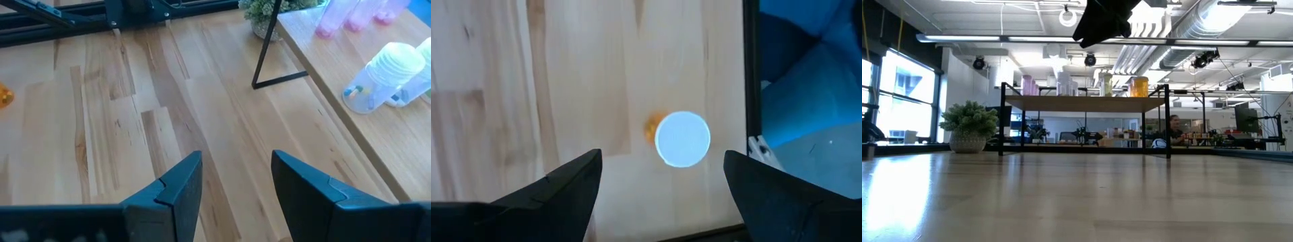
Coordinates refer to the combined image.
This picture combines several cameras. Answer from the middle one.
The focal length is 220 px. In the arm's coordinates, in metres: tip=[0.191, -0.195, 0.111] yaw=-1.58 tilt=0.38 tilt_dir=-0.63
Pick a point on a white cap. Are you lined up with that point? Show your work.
White cap: pixel (681, 138)
Going straight down, the gripper lands at: (629, 135)
Error right in the picture ≈ 0.038 m
Error up in the picture ≈ 0.001 m
Picture right, in the arm's axes = (cos(yaw), sin(yaw)) = (cos(-1.58), sin(-1.58)) = (-0.009, -1.000)
Picture up, in the arm's axes = (-sin(yaw), cos(yaw)) = (1.000, -0.009)
Move = error right · picture right + error up · picture up = 0.038 · (-0.009, -1.000) + 0.001 · (1.000, -0.009) = (0.001, -0.038) m
Goal = tip + move = (0.191, -0.195) + (0.001, -0.038) = (0.192, -0.233) m
Distance to move = √(0.001² + (-0.038)²) = 0.038 m
Lined up (within 0.02 m)? 0.038 ≥ 0.02, so no
